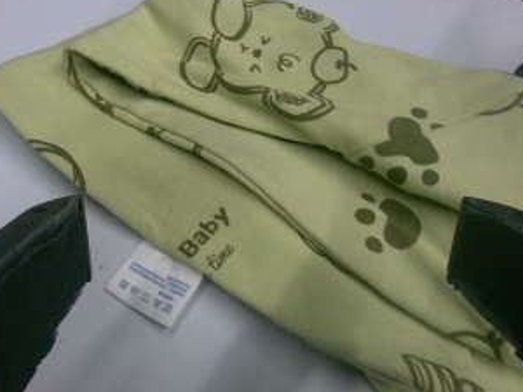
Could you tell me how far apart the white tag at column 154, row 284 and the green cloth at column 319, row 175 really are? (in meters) 0.076
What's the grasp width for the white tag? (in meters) 0.026
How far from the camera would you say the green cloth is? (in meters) 0.153
